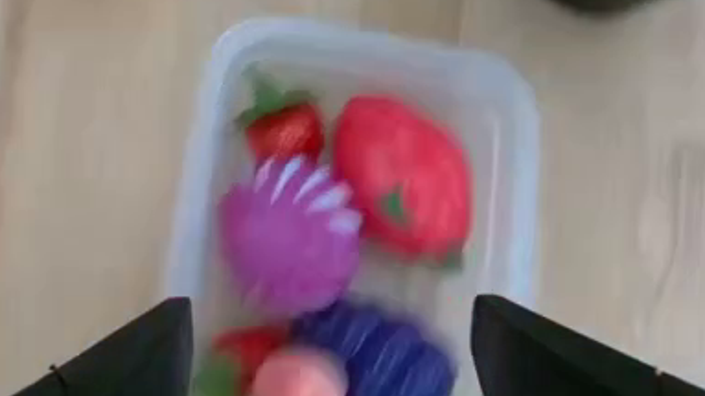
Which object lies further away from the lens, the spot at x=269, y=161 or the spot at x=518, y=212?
The spot at x=518, y=212.
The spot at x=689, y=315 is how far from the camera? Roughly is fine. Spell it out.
Twenty-nine centimetres.
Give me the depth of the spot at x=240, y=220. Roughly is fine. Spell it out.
Twenty centimetres.
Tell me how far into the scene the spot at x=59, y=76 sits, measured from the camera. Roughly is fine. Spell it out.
Twenty-three centimetres.
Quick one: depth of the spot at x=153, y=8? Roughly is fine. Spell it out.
Twenty-four centimetres.
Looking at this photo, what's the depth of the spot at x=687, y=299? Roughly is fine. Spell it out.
Twenty-nine centimetres.
